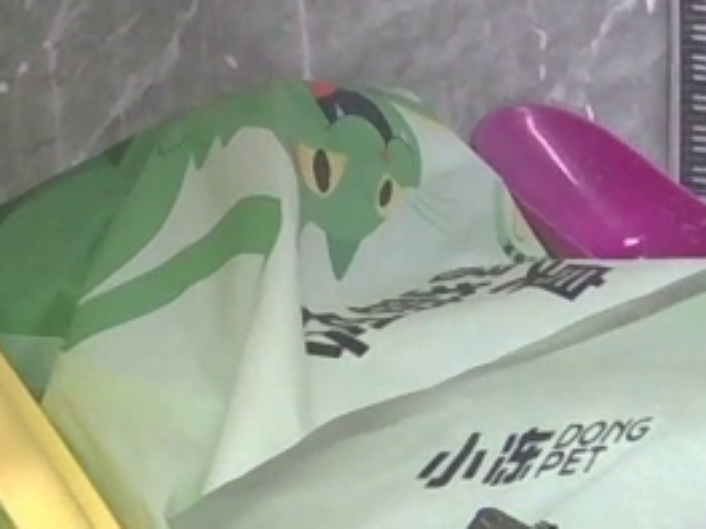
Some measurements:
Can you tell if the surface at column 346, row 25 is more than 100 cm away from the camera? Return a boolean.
false
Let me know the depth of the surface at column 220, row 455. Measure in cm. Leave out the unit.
24.5
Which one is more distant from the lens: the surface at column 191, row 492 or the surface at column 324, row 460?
surface at column 191, row 492
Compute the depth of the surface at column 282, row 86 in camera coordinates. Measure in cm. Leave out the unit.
32.6
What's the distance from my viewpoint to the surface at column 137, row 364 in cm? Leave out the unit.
27.5
